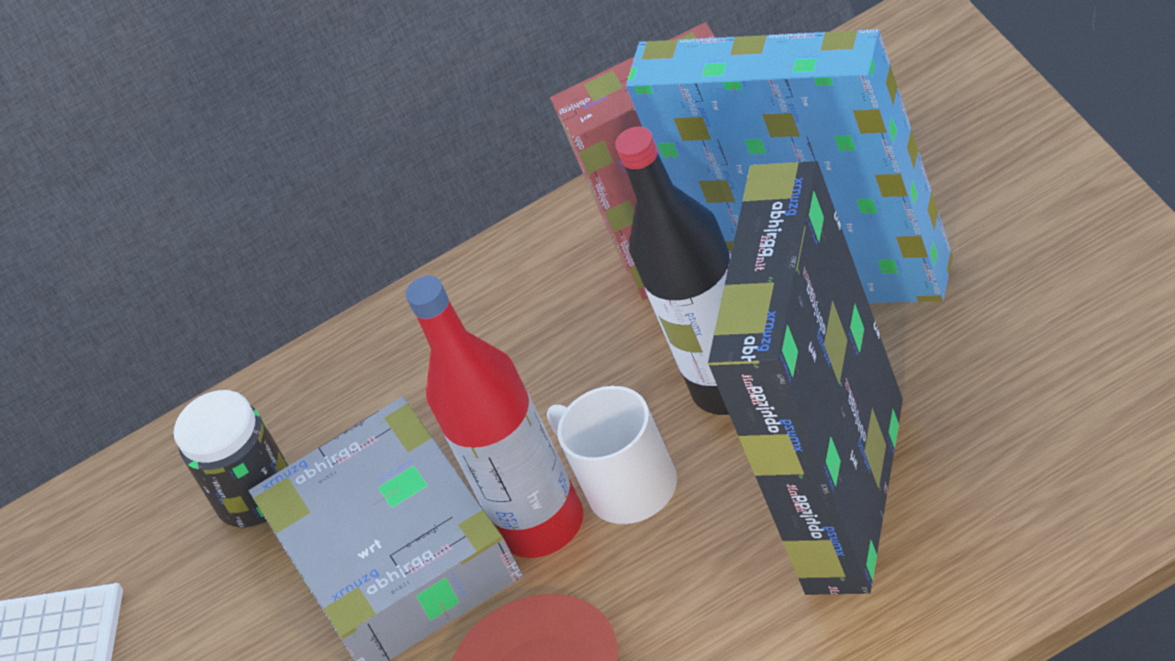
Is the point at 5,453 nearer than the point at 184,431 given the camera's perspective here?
No

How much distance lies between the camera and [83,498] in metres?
2.95

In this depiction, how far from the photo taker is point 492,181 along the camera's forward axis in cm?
345.6

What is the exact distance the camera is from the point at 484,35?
333.4 cm

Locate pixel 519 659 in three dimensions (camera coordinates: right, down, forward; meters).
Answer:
(-0.056, 0.268, 2.674)

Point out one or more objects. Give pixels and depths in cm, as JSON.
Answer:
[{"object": "mug", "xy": [616, 453], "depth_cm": 267.7}, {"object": "bottle", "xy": [677, 263], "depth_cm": 264.8}]

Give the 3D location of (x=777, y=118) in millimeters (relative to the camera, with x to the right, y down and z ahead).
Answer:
(154, -172, 2663)

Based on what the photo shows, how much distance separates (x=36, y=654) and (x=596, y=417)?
1.734 ft

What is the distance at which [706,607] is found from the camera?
8.717ft

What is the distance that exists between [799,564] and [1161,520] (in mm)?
286

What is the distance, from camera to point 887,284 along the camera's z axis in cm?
279.4

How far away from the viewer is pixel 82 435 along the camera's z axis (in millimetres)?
3424

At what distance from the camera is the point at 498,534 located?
269.5 centimetres

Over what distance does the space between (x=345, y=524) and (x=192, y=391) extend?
73.8 cm

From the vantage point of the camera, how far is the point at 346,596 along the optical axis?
2701 millimetres

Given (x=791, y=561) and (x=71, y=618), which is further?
(x=71, y=618)

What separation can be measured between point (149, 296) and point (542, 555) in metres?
0.77

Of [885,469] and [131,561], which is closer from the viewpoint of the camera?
[885,469]
